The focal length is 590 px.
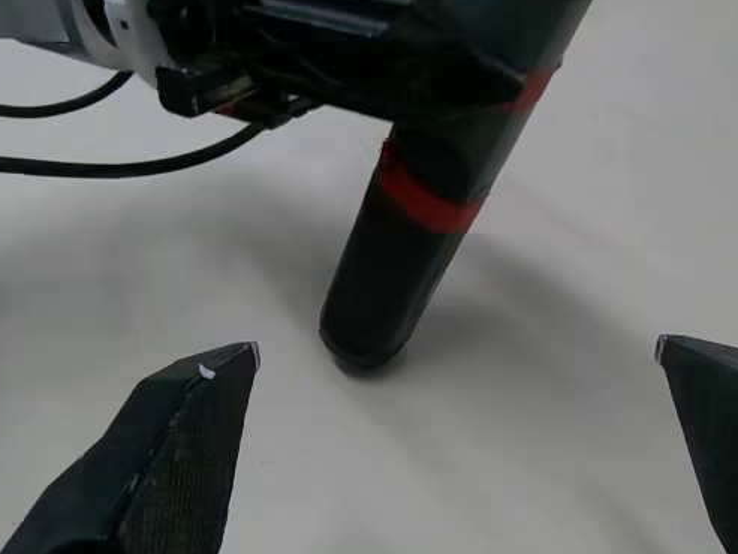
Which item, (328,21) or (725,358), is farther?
(328,21)

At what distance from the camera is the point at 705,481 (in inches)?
3.31

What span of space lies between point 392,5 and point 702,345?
4.08 inches

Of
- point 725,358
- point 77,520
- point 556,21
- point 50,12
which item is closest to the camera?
point 77,520

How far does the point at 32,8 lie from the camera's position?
0.621 feet

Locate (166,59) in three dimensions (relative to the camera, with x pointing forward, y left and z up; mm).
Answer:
(171, 57, 61)

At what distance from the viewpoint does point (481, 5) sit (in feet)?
0.437

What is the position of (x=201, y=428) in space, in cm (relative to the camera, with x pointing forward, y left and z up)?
(7.7, 2.2, -2.0)

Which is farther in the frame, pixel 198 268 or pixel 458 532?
pixel 198 268

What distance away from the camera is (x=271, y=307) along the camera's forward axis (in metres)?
0.237

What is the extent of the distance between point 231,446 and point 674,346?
7.4 centimetres

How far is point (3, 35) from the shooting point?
7.72 inches

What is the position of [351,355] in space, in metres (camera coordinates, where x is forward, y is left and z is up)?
(0.204, 0.006, -0.027)

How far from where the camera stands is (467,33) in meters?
0.136

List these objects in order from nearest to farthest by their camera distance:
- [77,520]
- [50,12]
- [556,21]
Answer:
[77,520], [556,21], [50,12]

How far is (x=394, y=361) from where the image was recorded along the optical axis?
21.8 centimetres

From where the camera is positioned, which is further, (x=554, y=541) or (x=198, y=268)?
(x=198, y=268)

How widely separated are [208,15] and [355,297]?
9.0 cm

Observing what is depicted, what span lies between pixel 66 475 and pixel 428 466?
139 millimetres

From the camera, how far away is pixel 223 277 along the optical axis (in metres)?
0.248

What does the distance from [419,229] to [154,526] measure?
12.0cm

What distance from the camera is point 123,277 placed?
0.826 ft

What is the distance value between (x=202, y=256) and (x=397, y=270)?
111mm
